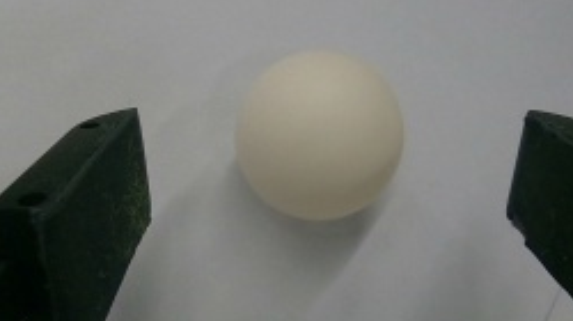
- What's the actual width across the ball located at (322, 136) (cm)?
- Roughly 3.7 cm.
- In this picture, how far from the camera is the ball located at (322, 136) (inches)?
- I'd say 4.0 in.
